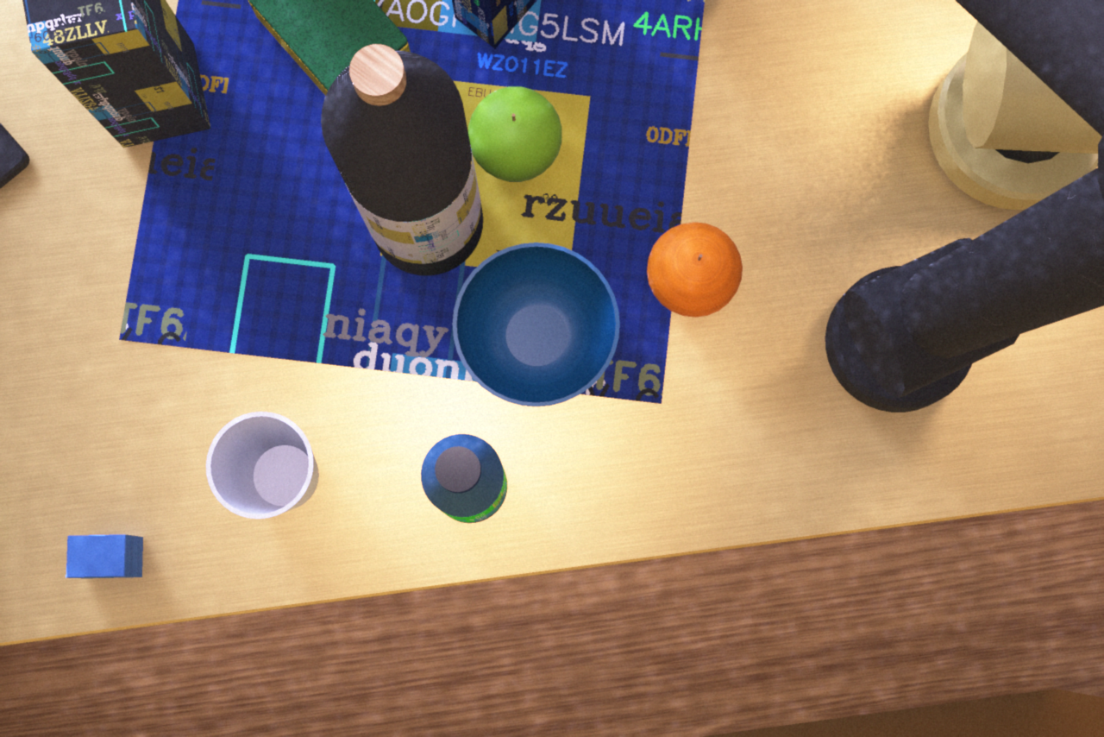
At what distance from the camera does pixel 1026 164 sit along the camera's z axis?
1037 mm

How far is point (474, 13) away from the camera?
1046 mm

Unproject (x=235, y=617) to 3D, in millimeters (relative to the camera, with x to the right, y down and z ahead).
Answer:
(-394, 309, 1692)

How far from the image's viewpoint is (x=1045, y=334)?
1.05m

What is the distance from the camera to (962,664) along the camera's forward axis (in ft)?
5.52

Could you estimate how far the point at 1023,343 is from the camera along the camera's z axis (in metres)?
1.05

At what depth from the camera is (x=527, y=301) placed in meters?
1.05

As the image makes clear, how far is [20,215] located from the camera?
106.7 cm

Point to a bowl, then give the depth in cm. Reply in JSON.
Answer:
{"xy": [536, 324], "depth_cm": 104.7}

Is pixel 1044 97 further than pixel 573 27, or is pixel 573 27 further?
pixel 573 27

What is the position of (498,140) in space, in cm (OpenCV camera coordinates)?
(-4.0, -16.9, 101.0)

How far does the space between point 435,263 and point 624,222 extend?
0.505 ft

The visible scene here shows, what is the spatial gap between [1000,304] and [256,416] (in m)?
0.50

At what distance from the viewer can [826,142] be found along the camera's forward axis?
107.6cm

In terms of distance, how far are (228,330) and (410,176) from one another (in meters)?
0.29

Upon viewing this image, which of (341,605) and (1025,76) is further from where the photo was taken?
(341,605)

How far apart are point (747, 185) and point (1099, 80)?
0.52 m

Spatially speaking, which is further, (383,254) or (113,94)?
(383,254)
